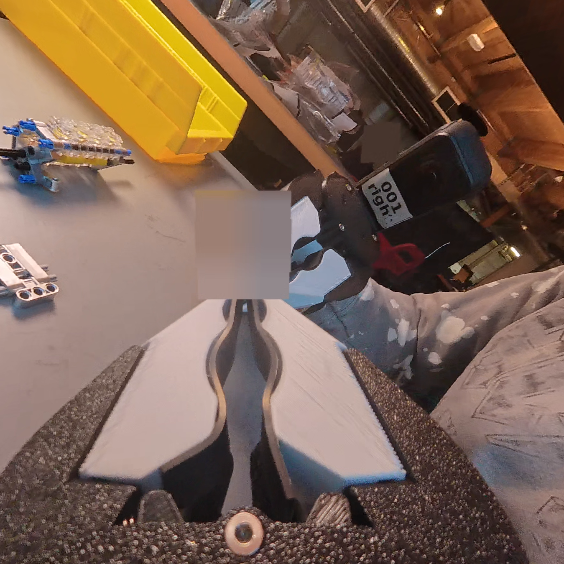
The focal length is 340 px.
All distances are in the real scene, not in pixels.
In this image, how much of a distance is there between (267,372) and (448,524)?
57mm

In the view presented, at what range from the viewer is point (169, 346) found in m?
0.09

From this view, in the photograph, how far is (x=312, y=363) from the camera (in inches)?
3.59

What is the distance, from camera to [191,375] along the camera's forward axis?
8.3 cm

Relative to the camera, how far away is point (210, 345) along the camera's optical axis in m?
0.09

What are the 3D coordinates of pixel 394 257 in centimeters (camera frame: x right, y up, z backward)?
(36.0, 6.4, -117.7)

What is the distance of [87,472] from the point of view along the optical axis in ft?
0.19

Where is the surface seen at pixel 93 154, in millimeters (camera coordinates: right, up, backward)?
(-154, 100, -271)

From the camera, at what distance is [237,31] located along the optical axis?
0.71 meters

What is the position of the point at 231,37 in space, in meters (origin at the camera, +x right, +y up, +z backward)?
(-0.111, 0.487, -0.745)

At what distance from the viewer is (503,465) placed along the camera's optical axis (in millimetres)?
256

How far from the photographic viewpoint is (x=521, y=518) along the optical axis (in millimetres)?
226

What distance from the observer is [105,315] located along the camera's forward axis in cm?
20.2

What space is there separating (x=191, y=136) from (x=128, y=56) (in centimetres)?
9.6

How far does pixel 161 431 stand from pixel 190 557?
2.8cm
